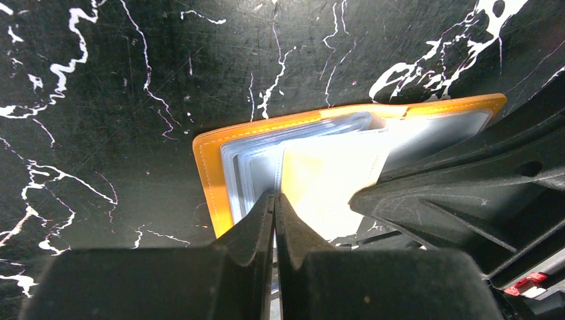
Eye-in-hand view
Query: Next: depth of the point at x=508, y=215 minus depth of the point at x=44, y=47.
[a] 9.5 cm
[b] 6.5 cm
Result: [b] 6.5 cm
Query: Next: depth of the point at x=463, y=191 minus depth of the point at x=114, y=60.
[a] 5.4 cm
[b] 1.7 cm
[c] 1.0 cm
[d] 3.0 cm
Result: [a] 5.4 cm
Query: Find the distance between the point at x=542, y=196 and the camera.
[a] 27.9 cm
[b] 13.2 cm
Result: [b] 13.2 cm
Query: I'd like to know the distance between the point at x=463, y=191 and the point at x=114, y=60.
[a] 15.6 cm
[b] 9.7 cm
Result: [a] 15.6 cm
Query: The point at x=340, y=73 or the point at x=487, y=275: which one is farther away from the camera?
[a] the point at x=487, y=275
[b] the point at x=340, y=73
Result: [a] the point at x=487, y=275
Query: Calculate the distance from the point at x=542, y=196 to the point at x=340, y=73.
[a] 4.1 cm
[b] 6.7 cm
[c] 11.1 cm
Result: [c] 11.1 cm
